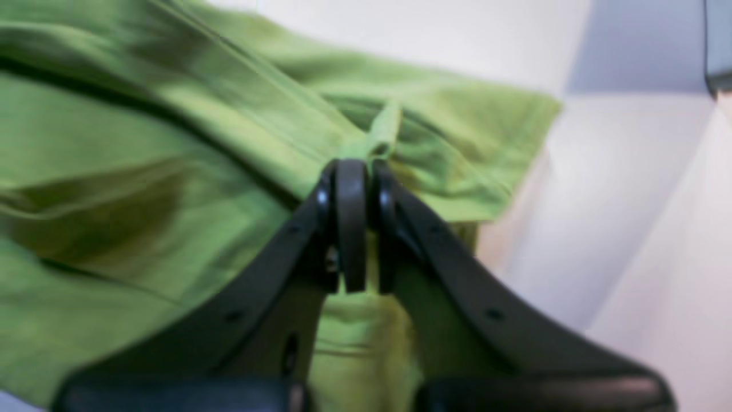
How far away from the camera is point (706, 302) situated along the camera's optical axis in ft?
0.804

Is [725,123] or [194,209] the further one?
[725,123]

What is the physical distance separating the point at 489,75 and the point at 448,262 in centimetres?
16.2

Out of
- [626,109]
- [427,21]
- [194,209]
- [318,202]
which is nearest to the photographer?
[318,202]

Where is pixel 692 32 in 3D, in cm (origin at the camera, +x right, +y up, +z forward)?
(26.0, 13.9, 24.4)

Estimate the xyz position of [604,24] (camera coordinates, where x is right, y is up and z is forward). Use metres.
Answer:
(0.167, 0.128, 0.218)

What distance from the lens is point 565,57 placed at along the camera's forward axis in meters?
0.207

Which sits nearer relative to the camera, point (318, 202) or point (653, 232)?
point (318, 202)

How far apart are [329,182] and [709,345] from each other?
0.345 meters

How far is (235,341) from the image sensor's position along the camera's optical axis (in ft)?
0.168

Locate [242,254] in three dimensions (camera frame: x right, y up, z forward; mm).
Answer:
(-56, -22, 140)

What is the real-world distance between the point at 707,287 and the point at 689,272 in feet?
0.085

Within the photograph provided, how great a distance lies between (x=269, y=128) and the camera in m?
0.143

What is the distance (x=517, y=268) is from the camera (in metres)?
0.195

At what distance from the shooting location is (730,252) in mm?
255

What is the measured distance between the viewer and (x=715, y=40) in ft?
0.826

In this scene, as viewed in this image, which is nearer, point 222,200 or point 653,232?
point 222,200

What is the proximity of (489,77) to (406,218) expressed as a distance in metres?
0.147

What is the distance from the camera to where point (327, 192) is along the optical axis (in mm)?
94

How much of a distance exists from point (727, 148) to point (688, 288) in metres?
0.124

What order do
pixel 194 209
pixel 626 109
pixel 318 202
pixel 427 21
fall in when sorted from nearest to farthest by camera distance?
pixel 318 202
pixel 194 209
pixel 427 21
pixel 626 109

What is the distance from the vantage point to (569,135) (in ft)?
0.681

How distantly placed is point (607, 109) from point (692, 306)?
0.561 feet
